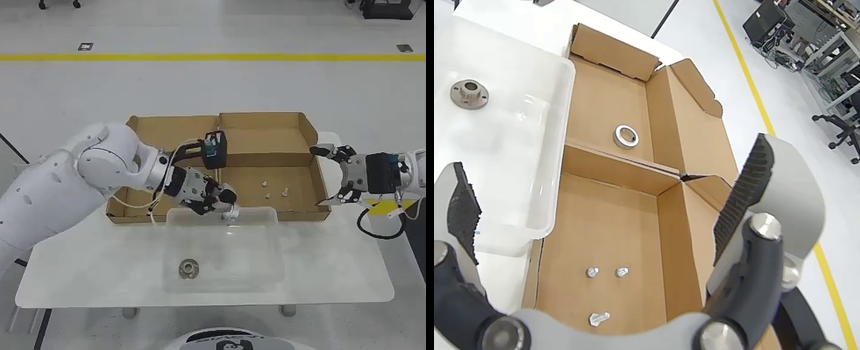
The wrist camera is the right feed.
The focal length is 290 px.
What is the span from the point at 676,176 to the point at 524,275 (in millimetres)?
273

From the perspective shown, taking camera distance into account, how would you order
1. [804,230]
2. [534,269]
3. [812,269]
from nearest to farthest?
[804,230] < [534,269] < [812,269]

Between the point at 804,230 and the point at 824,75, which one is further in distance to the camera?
the point at 824,75

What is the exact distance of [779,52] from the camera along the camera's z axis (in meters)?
3.83

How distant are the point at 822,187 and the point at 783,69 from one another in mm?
1830

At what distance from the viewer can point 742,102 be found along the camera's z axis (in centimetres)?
264.6

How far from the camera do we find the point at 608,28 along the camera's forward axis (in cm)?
73.8

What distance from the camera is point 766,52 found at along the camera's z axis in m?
3.67

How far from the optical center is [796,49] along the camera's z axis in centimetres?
420.3

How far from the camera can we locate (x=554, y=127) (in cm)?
41.2

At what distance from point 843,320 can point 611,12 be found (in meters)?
2.12

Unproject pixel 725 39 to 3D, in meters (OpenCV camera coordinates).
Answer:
(0.900, -1.595, 3.311)

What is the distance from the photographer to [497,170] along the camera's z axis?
39.4 centimetres

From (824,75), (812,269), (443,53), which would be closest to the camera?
(443,53)

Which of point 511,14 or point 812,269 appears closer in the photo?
point 511,14

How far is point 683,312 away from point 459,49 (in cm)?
50.5

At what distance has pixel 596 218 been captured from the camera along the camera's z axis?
1.463 ft

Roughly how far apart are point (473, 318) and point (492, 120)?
43.2 cm

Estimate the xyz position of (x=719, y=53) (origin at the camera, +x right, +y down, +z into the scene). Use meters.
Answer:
(0.741, -1.274, 2.987)

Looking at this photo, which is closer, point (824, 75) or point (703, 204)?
point (703, 204)

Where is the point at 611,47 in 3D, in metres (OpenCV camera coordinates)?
(-0.083, -0.284, 0.613)

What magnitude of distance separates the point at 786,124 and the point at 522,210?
2940 mm

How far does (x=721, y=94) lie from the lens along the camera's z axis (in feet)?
8.29
